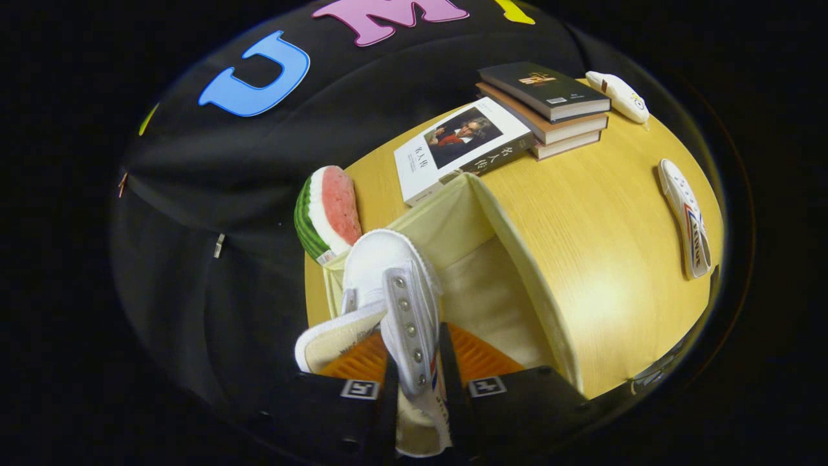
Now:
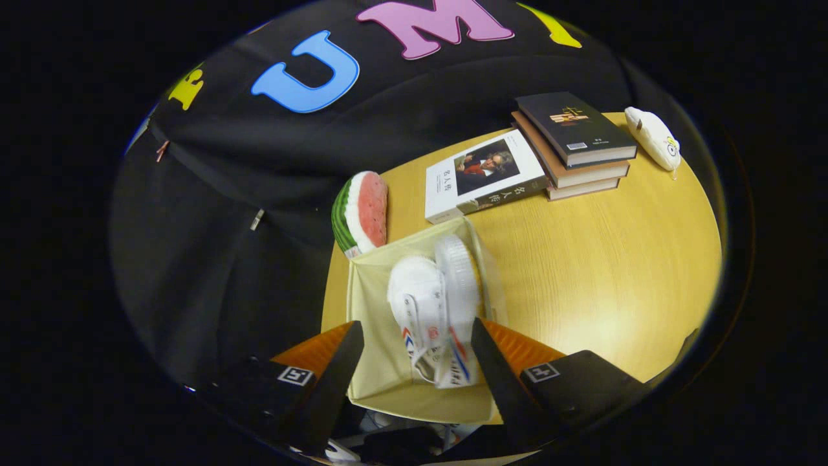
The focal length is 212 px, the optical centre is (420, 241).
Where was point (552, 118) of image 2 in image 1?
[522, 81]
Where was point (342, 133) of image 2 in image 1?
[295, 131]
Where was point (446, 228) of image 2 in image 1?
[453, 183]
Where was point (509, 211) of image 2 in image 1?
[498, 177]
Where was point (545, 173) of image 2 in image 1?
[530, 130]
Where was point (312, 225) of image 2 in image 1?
[277, 242]
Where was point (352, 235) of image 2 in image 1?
[321, 238]
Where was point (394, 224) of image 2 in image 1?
[368, 218]
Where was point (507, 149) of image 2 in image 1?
[482, 115]
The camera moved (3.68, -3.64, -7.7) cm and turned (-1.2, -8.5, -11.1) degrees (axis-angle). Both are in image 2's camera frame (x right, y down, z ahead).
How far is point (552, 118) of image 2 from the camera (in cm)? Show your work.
Same point in image 1: (522, 81)
Lens distortion: too large to triangulate
Estimated depth ≈ 29.3 cm
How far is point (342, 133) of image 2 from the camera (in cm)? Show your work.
Same point in image 1: (295, 131)
Lens distortion: too large to triangulate
Estimated depth ≈ 60.3 cm
